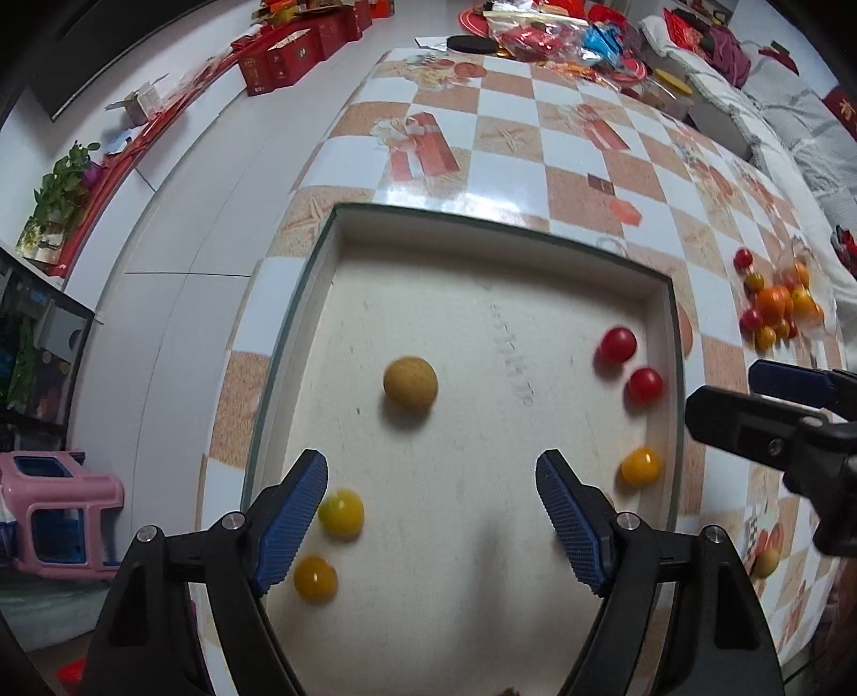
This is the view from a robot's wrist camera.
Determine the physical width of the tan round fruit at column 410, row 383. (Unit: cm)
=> 2.6
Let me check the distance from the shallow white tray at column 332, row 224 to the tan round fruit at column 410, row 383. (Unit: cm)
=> 10.0
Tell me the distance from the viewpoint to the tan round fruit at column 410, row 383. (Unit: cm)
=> 14.7
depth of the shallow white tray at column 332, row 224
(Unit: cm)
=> 16.7
